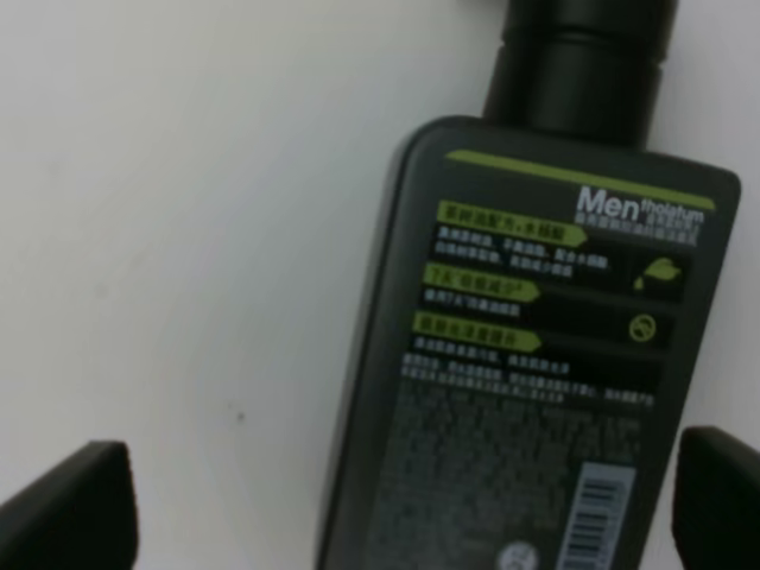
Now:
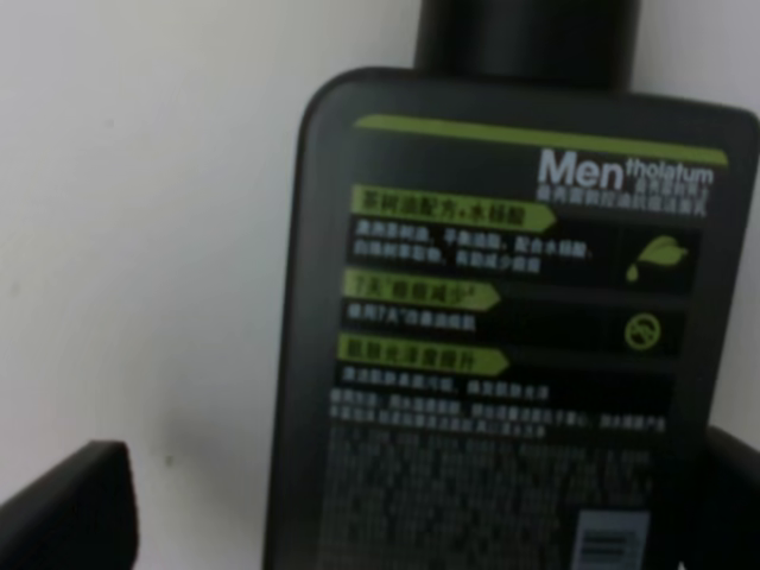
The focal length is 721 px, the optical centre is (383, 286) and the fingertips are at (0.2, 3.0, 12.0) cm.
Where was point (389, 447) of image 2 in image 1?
[444, 401]
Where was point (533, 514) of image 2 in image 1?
[548, 462]
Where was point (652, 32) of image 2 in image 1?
[665, 106]
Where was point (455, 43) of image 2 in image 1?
[521, 103]
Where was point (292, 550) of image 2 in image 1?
[358, 478]
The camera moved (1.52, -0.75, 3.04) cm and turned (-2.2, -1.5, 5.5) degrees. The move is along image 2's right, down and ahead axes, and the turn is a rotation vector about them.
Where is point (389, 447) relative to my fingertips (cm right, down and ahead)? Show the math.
Match in image 1: (444, 401)
Lens distortion: small
Without the rotation = (444, 401) rotated by (2.2, 1.5, -5.5) degrees = (472, 366)
Disparity in x = 472 - 389 = 83 px
Pixels from centre = 472 - 383 = 89 px
Depth = (focal length · move right - pixels from centre · move ahead) / disparity = (721 · 1.52 - 89 · 3.04) / 83 = (1095.92 - 270.56) / 83 = 825.36 / 83 = 9.9 cm
Right of the camera = (x - centre x) · depth / focal length = (389 - 383) · 9.9 / 721 = 0.1 cm
Down from the camera = (y - centre y) · depth / focal length = (447 - 286) · 9.9 / 721 = 2.2 cm
Offset = (right, down, depth) - fingertips = (0.1, 2.2, 9.9) - (0.2, 3.0, 12.0) = (-0.1, -0.8, -2.1) cm
Between the fingers? maybe
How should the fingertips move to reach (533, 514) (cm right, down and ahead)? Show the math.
Match in image 1: (548, 462)
Lens distortion: small
Without the rotation = (548, 462) rotated by (2.2, 1.5, -5.5) degrees = (581, 417)
Disparity in y = 417 - 514 = -97 px
Pixels from centre = 417 - 286 = 131 px
Depth = (focal length · move down - pixels from centre · move ahead) / disparity = (721 · (-0.75) - 131 · 3.04) / (-97) = (-540.75 - 398.24) / (-97) = -938.99 / (-97) = 9.7 cm
Right of the camera = (x - centre x) · depth / focal length = (533 - 383) · 9.7 / 721 = 2.0 cm
Down from the camera = (y - centre y) · depth / focal length = (514 - 286) · 9.7 / 721 = 3.1 cm
Offset = (right, down, depth) - fingertips = (2.0, 3.1, 9.7) - (0.2, 3.0, 12.0) = (1.8, 0.1, -2.3) cm
Between the fingers? yes
